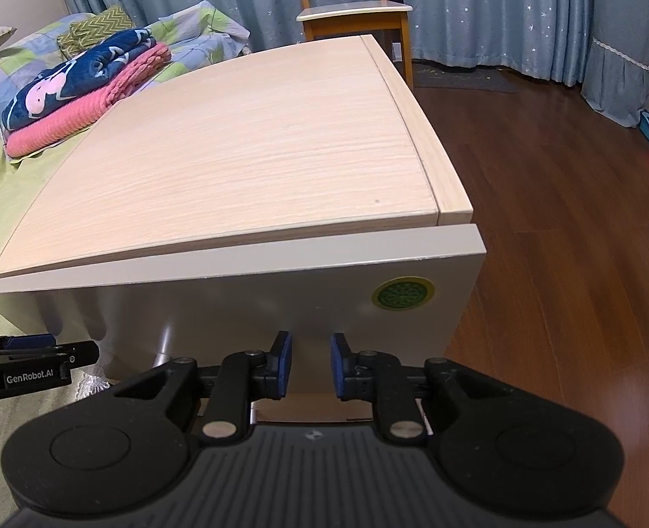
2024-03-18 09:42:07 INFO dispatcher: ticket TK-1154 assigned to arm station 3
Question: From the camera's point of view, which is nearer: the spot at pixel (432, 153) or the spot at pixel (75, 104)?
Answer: spot at pixel (432, 153)

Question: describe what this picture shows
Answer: A black gripper with open jaws faces a light wood panel with a glossy grey front edge, in a room with folded blankets, blue curtains and a dark wood floor.

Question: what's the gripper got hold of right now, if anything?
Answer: Nothing, the jaws are open and empty.

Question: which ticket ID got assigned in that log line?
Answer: TK-1154

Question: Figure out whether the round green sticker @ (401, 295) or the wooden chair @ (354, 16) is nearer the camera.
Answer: round green sticker

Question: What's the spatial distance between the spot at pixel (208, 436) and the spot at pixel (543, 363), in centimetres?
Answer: 66.7

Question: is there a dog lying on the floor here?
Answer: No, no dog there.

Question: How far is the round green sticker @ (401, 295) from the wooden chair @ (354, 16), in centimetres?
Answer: 116.0

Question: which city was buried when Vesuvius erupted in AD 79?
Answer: Pompeii was buried by the eruption, along with nearby Herculaneum.

